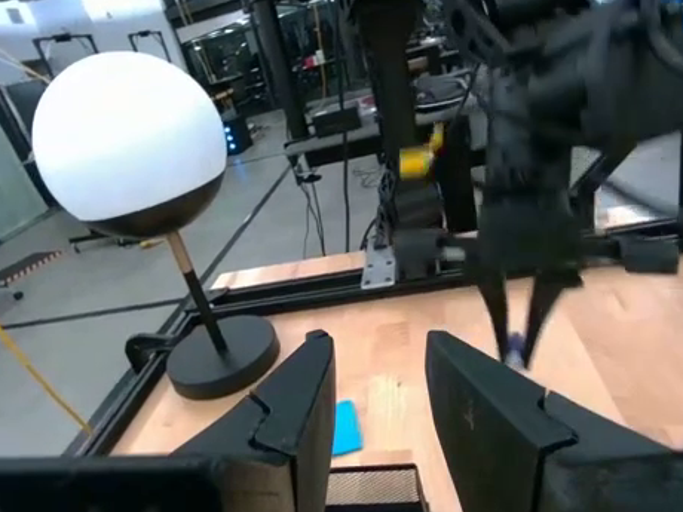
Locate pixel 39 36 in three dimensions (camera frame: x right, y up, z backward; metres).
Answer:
(-3.166, 2.300, -4.952)

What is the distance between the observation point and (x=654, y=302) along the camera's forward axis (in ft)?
1.850

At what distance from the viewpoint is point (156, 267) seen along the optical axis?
142.27 inches

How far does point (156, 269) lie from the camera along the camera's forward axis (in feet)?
11.749

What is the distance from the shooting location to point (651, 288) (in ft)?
1.931

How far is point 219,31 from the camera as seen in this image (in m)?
5.093

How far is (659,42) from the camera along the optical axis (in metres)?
0.239

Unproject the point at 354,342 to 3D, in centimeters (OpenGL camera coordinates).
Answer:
(1.6, -11.4, -63.6)

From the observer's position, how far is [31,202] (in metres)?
5.405

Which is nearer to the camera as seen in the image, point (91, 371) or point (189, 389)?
point (189, 389)

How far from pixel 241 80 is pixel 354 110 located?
14.924ft

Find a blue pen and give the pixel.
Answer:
[512,349]

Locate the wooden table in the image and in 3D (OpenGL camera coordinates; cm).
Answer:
[657,355], at (31.8, -10.1, -48.6)

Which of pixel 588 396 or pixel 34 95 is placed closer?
pixel 588 396

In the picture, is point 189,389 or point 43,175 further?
point 189,389

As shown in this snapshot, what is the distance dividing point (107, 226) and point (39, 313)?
344.7 centimetres

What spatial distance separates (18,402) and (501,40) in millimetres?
2809

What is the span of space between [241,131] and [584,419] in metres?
5.782

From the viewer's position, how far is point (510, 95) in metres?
0.308
